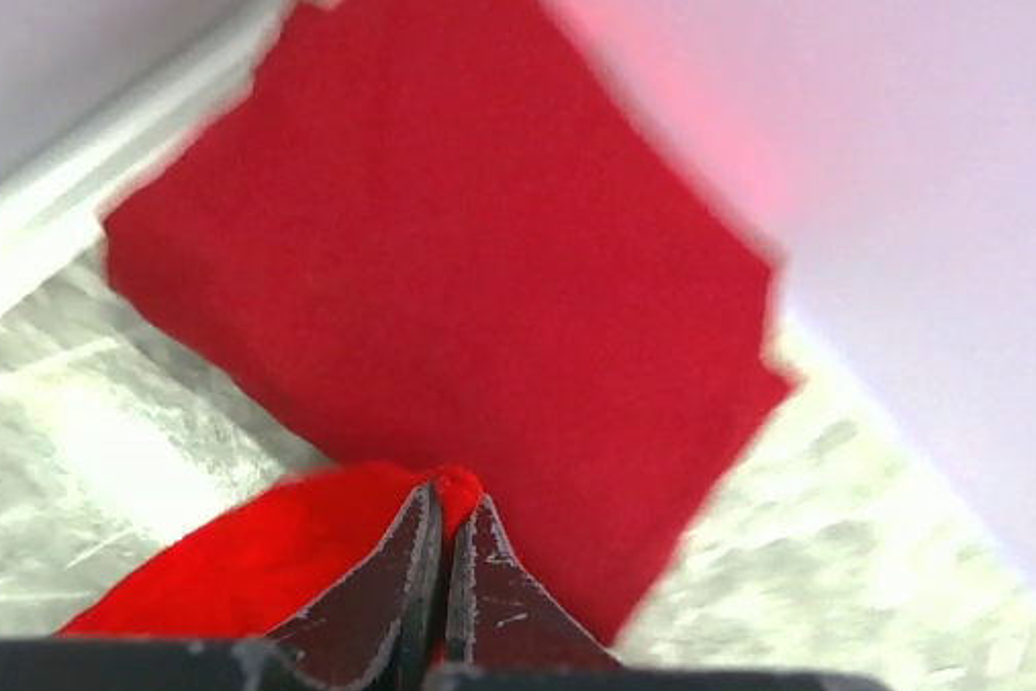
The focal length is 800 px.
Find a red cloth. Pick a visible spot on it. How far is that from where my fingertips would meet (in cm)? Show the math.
Where the fingertips would meet: pixel (457, 509), depth ≈ 14.9 cm
Red cloth: pixel (436, 254), depth ≈ 30.8 cm
Ahead = object depth − fingertip depth = 30.8 − 14.9 = 15.9 cm
Right of the fingertips ≈ -1.5 cm
Down from the fingertips ≈ -7.9 cm
Total distance = √(ahead² + right² + down²) = √(15.9² + (-1.5)² + (-7.9)²) = 17.8 cm
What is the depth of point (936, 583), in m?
0.49
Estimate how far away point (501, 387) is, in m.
0.31
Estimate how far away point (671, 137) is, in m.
0.45
